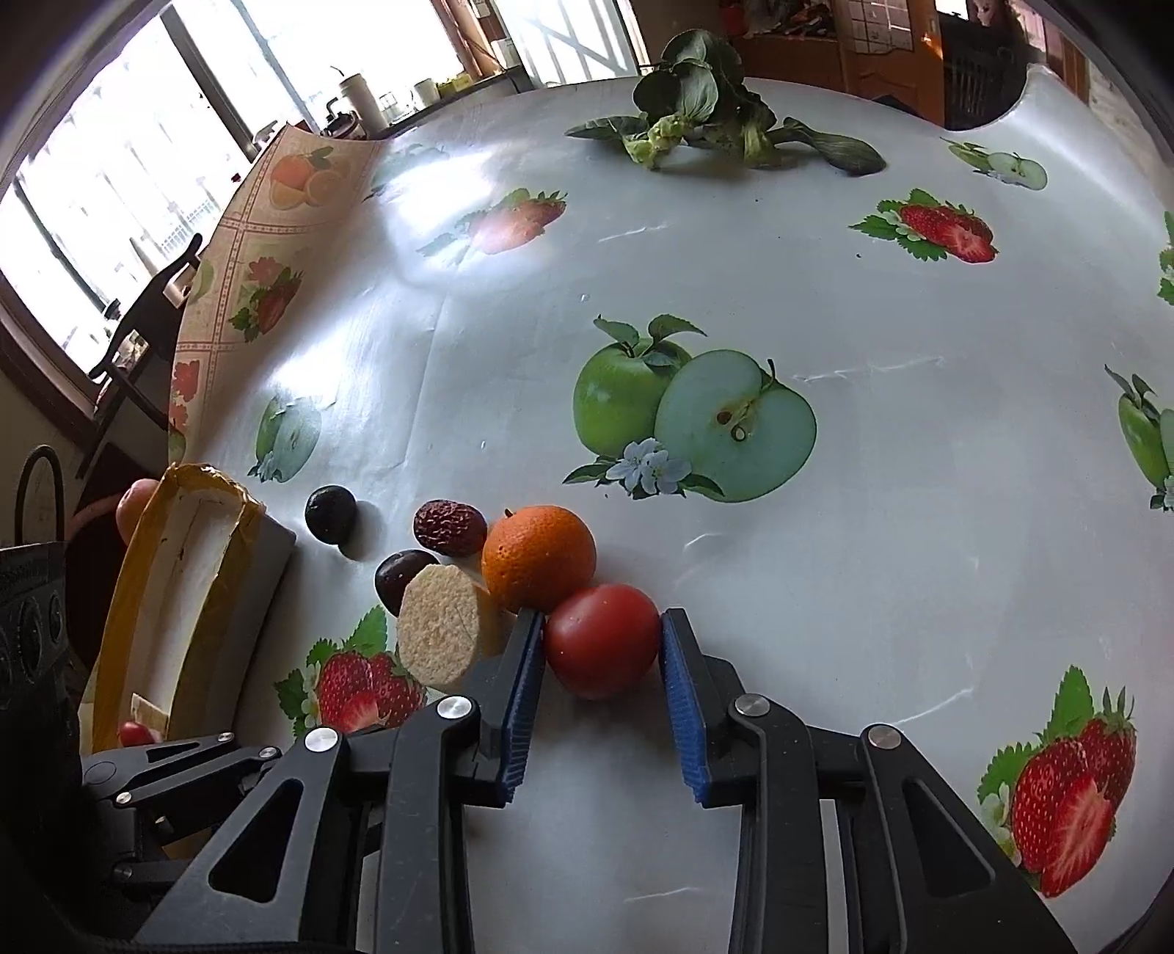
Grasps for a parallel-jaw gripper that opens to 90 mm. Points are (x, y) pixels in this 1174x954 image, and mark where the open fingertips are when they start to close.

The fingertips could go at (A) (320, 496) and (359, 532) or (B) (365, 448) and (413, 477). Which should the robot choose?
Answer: A

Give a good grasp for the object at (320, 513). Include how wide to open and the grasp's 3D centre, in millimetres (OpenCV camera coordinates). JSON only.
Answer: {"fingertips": [[311, 558], [365, 473]], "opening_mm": 50, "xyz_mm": [-123, 6, 188]}

